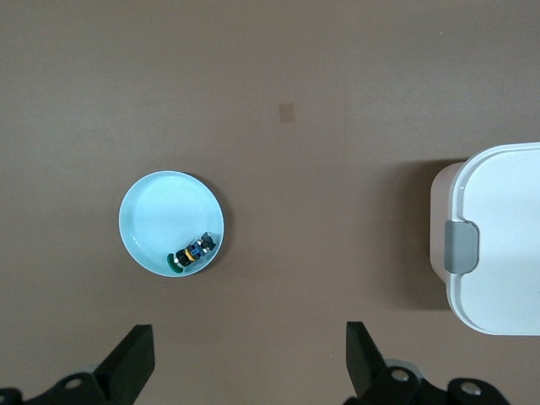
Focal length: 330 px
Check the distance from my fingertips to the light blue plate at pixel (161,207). 447 mm
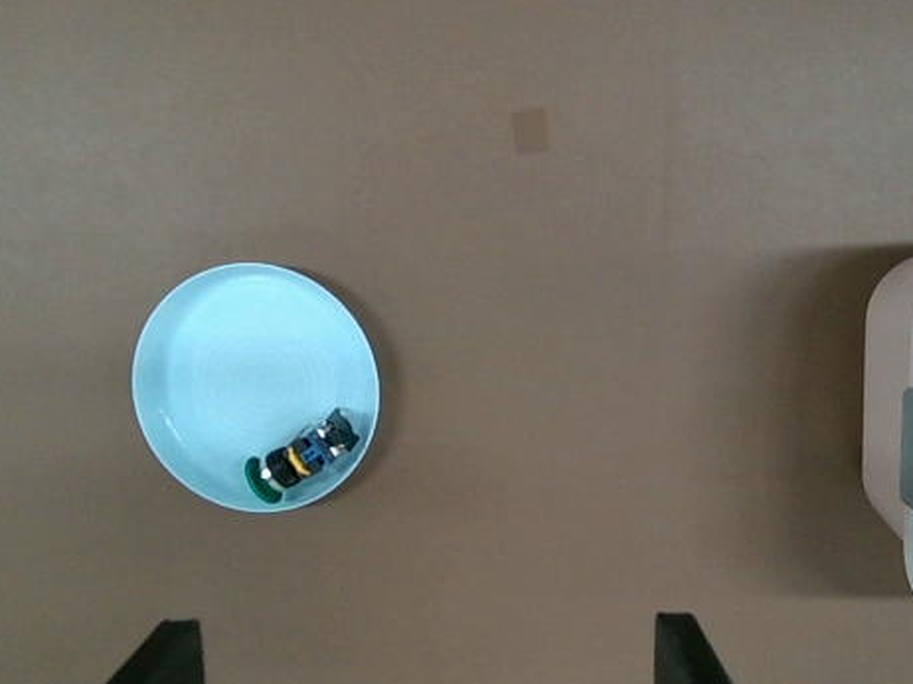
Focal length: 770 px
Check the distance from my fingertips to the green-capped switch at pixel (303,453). 393 mm
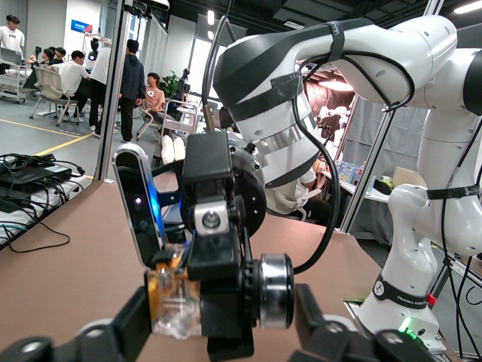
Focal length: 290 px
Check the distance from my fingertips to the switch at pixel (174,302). 35 mm
